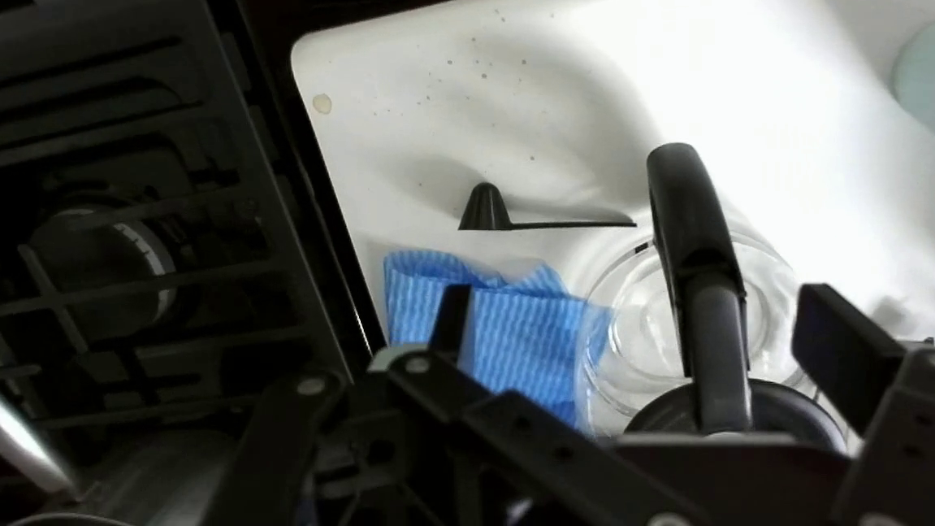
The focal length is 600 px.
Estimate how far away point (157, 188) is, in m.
0.399
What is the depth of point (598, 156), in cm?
36.6
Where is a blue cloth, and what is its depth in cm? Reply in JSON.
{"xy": [525, 311], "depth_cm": 40.8}
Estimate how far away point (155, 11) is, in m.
0.334
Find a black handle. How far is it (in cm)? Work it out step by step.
Position in the image: (691, 232)
Edges: (669, 295), (741, 279)
Size in pixels = √((741 - 669)² + (295 - 279)²) = 74 px
True size ≈ 3.1 cm
Depth = focal length × true size / size in pixels = 600 × 3.1 / 74 = 25.1 cm
